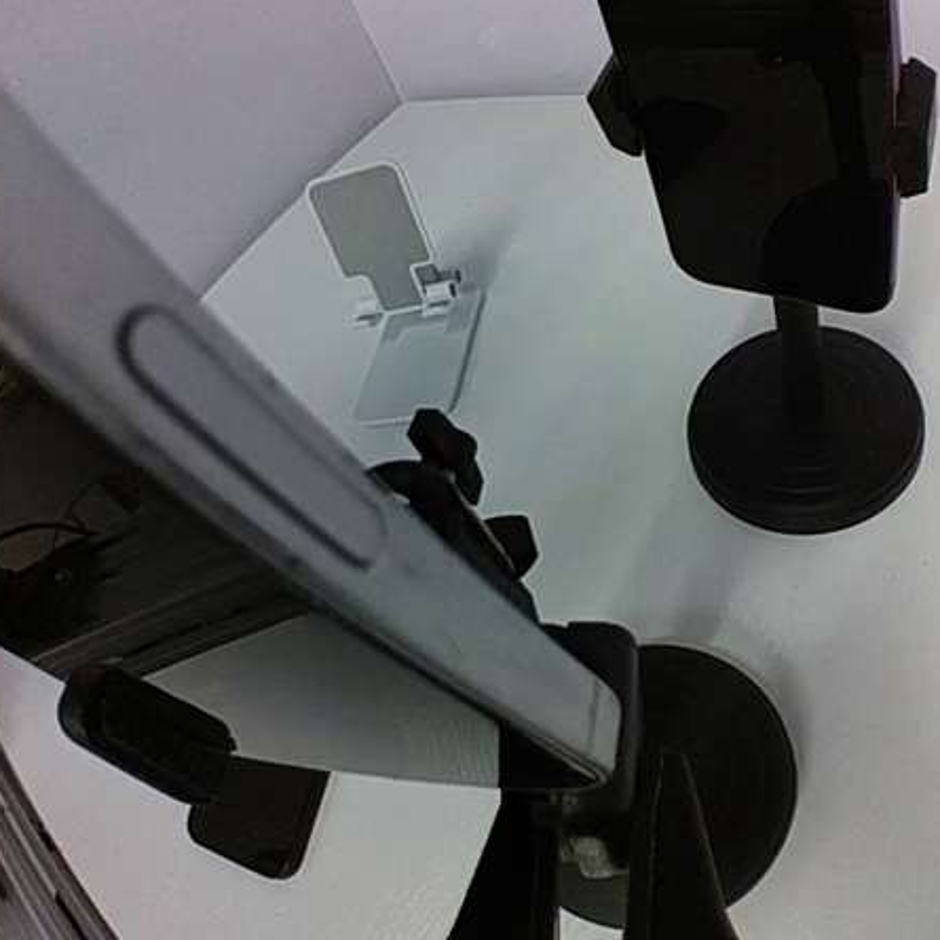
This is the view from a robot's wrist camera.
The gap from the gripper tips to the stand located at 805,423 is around 25.2 cm.
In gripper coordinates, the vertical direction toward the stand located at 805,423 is down.
